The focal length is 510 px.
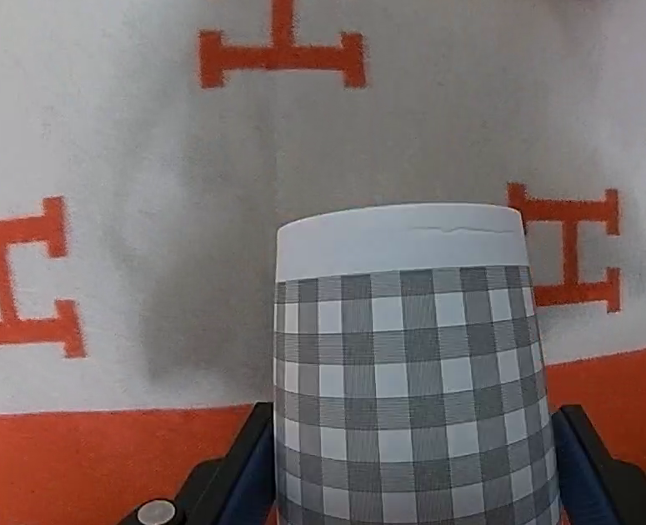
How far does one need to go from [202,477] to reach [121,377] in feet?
0.178

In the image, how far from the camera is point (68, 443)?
0.134 m

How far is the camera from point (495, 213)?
9.6 cm

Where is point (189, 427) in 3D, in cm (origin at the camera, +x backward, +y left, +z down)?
(-14.0, 4.0, 4.7)

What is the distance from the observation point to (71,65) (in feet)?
0.407

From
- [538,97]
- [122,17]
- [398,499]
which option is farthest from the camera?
[538,97]

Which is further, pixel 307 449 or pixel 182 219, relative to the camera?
pixel 182 219

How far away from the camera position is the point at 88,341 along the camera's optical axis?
0.437ft

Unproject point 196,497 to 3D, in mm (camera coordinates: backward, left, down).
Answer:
(-88, 25, 43)

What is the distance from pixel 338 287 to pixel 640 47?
0.505 feet

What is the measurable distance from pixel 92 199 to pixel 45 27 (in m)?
0.053

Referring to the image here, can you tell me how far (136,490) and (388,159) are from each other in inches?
4.89

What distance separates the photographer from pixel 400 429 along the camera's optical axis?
8.3 cm

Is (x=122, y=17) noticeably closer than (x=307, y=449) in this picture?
No

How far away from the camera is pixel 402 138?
0.142m

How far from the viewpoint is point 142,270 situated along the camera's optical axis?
134 millimetres

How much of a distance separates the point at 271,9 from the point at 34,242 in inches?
3.59

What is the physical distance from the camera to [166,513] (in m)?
0.080

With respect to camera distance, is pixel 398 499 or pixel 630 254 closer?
pixel 398 499

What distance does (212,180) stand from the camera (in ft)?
0.441

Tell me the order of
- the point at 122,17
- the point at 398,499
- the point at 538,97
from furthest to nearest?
the point at 538,97 → the point at 122,17 → the point at 398,499

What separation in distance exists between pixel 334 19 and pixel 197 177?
58 mm

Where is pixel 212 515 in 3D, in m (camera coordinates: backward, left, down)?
(-0.082, 0.021, 0.044)
